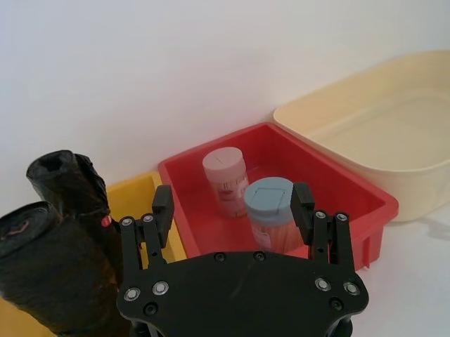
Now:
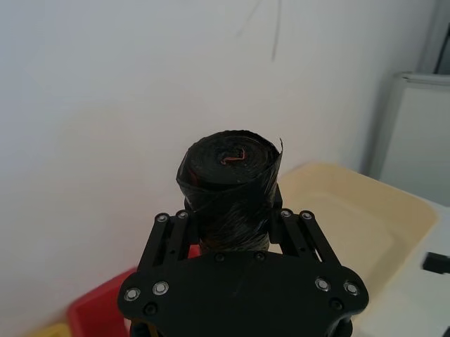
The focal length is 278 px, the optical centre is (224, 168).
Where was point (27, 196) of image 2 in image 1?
[116, 47]
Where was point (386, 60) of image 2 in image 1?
out of view
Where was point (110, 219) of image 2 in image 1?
[184, 85]
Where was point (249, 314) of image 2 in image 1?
on the gripper
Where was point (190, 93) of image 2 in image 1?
out of view
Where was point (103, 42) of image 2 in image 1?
out of view
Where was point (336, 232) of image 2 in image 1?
[433, 123]
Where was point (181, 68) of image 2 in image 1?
out of view
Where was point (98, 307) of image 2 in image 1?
[179, 168]
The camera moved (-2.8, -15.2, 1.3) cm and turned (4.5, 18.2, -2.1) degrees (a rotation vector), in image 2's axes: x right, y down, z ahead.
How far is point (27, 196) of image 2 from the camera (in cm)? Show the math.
In image 1: (116, 47)
Lens distortion: small
With the camera's turn undone = (116, 47) rotated by (-4.5, -18.2, 2.1) degrees = (7, 45)
Parallax in y = 45 - 196 = -151 px
Pixels from centre = 45 - 168 = -123 px
Depth = (focal length × move down - pixels from centre × move ahead) / parallax = (278 × (-15.2) - (-123) × 1.3) / (-151) = (-4225.6 - (-159.9)) / (-151) = -4065.7 / (-151) = 26.9 cm
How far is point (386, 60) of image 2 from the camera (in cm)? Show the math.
In image 1: out of view, so can't triangulate
Estimated depth ≈ 68.2 cm
